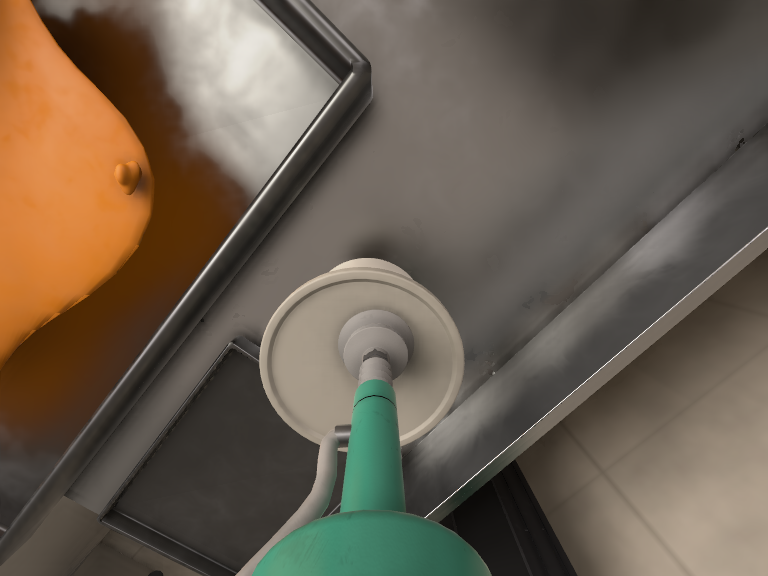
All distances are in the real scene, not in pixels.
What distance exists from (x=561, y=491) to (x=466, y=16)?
1.149 meters

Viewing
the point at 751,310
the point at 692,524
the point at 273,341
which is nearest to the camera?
the point at 273,341

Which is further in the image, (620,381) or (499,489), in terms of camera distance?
(620,381)

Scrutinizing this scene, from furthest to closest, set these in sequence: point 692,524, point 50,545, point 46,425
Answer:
point 50,545
point 692,524
point 46,425

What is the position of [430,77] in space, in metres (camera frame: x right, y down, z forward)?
(0.056, -0.256, 0.364)

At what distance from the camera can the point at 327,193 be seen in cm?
39.7

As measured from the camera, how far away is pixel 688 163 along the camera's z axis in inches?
15.48

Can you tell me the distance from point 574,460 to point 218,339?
105.5 cm

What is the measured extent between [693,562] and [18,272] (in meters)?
1.203

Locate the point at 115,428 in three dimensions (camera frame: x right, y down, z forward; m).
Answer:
(-0.427, 0.224, 0.477)

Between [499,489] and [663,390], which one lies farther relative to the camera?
[663,390]

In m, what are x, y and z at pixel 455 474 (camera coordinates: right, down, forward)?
(0.094, 0.246, 0.395)

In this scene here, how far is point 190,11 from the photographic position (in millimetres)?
334

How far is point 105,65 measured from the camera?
346mm

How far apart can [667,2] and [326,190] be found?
455mm

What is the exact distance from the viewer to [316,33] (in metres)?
0.287

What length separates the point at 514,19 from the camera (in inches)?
13.77

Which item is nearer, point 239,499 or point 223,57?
point 223,57

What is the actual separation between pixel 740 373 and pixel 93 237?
130.0 centimetres

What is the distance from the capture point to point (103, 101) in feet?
0.929

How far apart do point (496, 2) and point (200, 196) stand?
1.390 feet

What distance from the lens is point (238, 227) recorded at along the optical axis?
329mm

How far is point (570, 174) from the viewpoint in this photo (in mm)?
395
